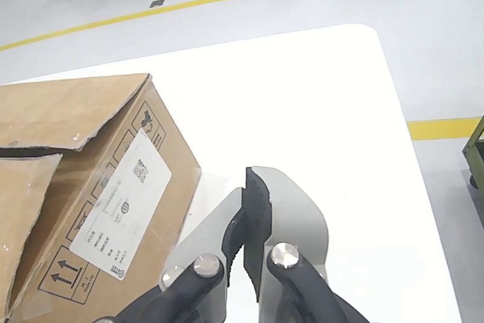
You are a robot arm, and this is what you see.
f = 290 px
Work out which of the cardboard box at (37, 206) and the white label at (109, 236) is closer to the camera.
Closer: the cardboard box
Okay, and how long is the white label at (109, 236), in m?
It's 0.129 meters long.
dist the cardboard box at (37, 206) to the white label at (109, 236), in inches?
I get 2.7 inches.
